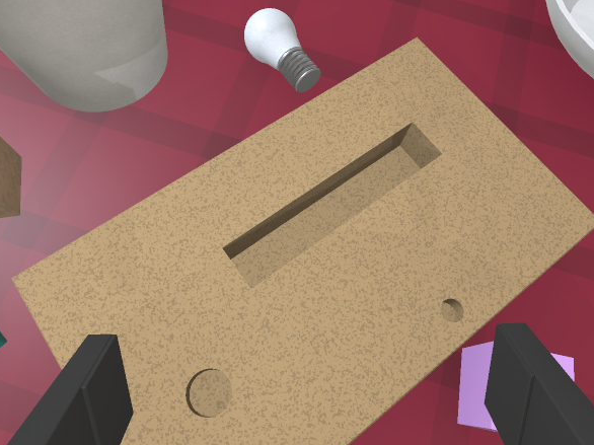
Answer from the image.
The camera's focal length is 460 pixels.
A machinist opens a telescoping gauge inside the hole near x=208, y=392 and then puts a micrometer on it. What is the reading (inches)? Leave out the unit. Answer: 0.5
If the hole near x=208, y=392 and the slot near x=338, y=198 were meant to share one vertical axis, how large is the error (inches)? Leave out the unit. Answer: 3.0
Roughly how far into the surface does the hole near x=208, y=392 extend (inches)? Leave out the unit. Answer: 0.3
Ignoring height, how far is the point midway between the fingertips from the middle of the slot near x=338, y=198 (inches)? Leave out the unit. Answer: 2.4
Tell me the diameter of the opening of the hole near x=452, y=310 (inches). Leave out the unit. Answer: 0.3
